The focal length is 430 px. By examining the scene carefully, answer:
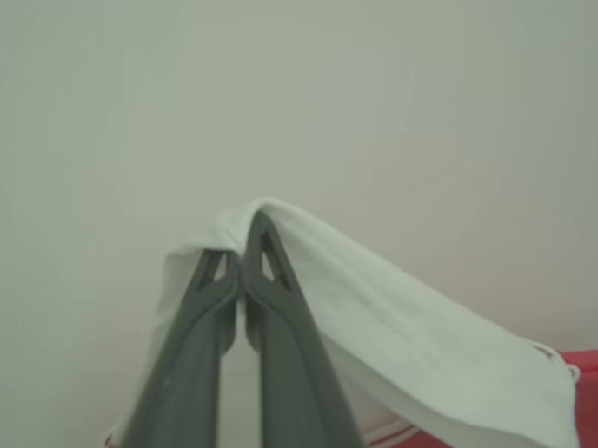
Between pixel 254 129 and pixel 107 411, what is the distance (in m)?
0.182

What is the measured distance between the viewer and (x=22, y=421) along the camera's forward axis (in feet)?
0.627

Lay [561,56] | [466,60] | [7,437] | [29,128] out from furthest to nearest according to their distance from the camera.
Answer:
[561,56] > [466,60] > [29,128] > [7,437]

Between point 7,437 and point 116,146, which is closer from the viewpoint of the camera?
point 7,437

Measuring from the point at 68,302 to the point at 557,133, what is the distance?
35.3cm

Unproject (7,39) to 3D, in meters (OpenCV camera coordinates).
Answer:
(-0.177, -0.112, 0.226)

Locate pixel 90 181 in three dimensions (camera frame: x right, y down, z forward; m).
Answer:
(-0.126, -0.026, 0.244)

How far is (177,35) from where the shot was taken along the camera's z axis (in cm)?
25.3

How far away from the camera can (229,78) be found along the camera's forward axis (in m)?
0.267

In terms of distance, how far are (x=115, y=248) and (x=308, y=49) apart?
0.577ft

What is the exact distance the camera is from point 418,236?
0.950 feet

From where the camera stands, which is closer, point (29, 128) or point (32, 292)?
point (32, 292)

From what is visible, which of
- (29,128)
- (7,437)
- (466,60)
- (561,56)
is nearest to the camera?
(7,437)

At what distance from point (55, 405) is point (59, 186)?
12.3 centimetres

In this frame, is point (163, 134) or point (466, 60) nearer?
point (163, 134)

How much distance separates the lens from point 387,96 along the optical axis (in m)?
0.284

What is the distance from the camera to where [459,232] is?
314 millimetres

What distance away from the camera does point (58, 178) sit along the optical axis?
243 millimetres

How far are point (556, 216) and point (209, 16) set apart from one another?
297 mm

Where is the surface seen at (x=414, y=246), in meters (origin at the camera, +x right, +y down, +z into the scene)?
(0.072, 0.013, 0.286)

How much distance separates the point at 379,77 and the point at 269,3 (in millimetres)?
86

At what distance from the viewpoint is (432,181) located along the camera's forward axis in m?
0.302

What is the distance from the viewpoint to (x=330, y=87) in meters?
0.282
